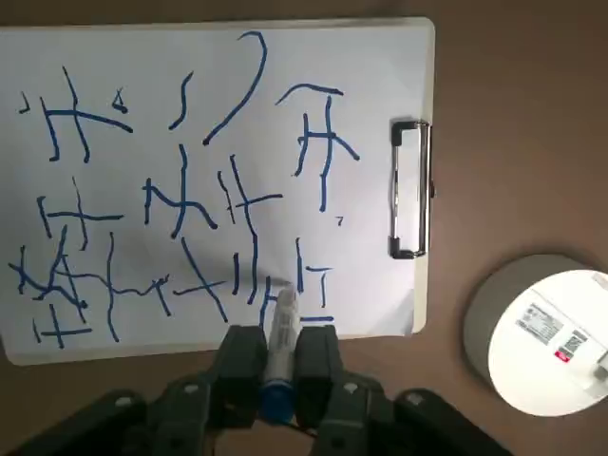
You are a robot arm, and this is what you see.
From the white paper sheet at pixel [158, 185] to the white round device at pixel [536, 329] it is 28.5 cm.
